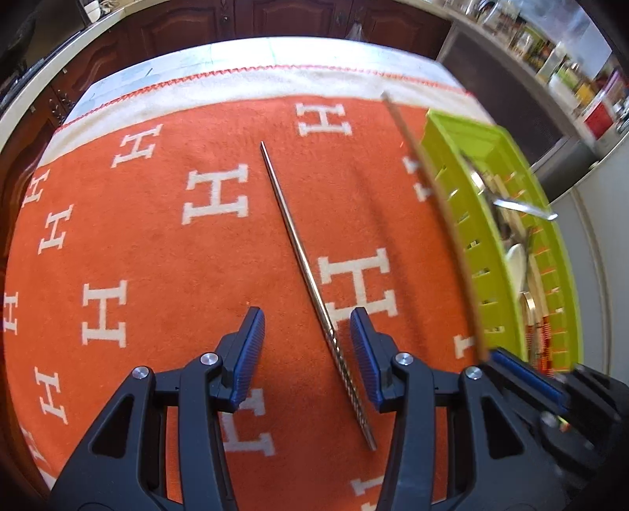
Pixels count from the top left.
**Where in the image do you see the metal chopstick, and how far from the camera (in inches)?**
<303, 271>, 5.6 inches

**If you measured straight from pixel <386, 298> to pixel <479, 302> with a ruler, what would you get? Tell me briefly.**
About 2.8 inches apart.

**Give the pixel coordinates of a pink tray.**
I don't see the pink tray anywhere in the frame.

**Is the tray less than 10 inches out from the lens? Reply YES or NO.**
YES

